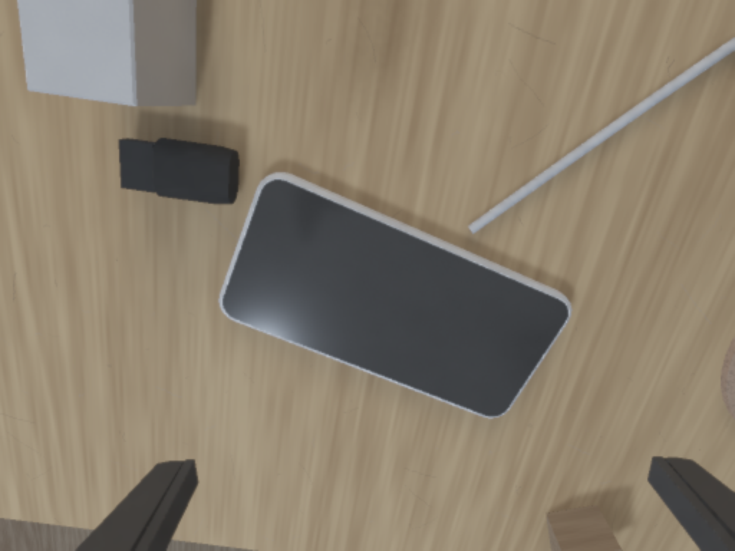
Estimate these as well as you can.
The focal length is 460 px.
Query: Figure out the depth difference between the spot at pixel (643, 412) and the closer plug near (180, 170)
Measure in cm.
Result: around 5.5 centimetres
Query: Between the spot at pixel (615, 502) and the phone near (388, 297), which is at greater depth?
Result: the spot at pixel (615, 502)
Query: Could you tell me how far apart the phone near (388, 297) and the plug near (180, 170) really are in cm?
Result: around 9.9 centimetres
